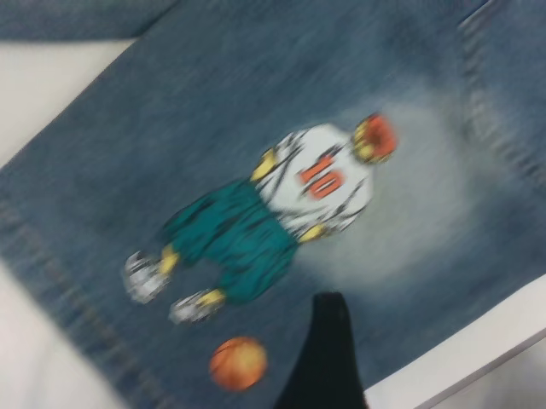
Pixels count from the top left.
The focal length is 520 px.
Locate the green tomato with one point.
The camera can't see the green tomato from here.

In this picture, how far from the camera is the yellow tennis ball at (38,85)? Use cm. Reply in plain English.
I don't see a yellow tennis ball.

